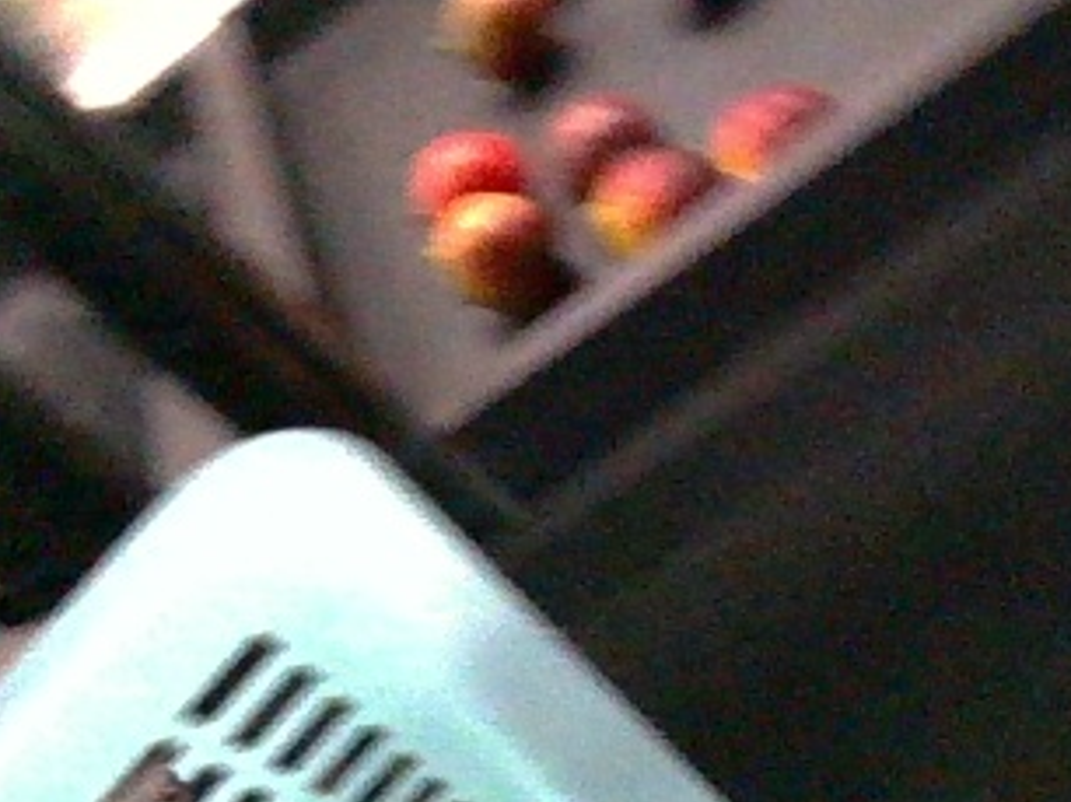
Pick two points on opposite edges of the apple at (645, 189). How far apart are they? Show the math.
True size ≈ 7.3 cm
Endpoints: (601, 231), (688, 150)
Size in the image = sqrt((688 - 601)^2 + (231 - 150)^2) = 119 px
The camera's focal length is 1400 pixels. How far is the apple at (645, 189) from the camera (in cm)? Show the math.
Depth = focal length * true size / size in the image = 1400 * 7.3 / 119 = 85.9 cm
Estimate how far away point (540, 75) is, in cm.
110.1
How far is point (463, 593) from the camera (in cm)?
25.8
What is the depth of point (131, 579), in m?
0.293
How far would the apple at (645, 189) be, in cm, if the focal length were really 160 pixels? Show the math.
Depth = focal length * true size / size in the image = 160 * 7.3 / 119 = 9.8 cm
